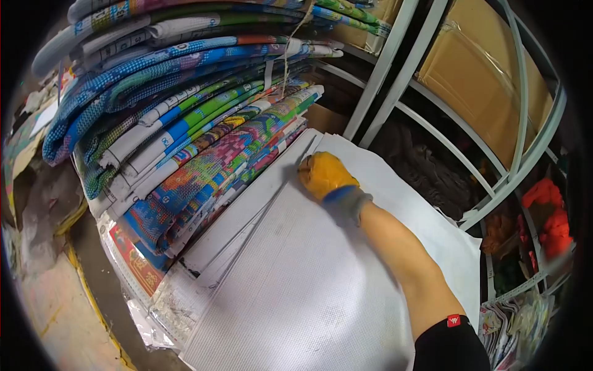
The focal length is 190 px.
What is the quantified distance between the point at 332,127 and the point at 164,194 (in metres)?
0.477

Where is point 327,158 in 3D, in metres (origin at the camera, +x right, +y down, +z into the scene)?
(0.059, -0.054, 0.296)

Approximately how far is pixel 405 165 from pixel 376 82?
0.222 m

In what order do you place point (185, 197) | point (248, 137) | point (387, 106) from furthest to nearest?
point (387, 106)
point (248, 137)
point (185, 197)

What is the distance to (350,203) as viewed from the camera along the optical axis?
0.270 metres

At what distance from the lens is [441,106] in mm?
359

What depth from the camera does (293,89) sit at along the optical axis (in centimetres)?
38.5

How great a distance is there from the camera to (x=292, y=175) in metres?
0.379

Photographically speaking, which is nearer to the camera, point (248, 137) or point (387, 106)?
point (248, 137)

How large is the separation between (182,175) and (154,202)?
0.167 ft

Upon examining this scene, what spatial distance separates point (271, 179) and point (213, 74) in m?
0.226

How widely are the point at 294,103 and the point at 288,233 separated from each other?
9.85 inches

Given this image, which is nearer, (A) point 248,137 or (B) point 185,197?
(B) point 185,197

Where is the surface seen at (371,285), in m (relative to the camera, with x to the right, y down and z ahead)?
(0.127, 0.145, 0.253)

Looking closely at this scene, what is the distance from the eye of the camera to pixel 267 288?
0.224 metres

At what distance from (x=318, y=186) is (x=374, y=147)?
0.298m

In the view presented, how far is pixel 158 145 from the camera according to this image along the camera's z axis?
7.11 inches

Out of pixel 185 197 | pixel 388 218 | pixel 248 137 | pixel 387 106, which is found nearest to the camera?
pixel 185 197

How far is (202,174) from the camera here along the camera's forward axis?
0.720ft

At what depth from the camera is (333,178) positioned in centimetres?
28.2

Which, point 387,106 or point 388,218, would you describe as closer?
point 388,218

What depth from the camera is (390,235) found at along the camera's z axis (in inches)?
9.19

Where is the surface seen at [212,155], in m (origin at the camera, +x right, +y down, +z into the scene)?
(-0.104, -0.050, 0.240)
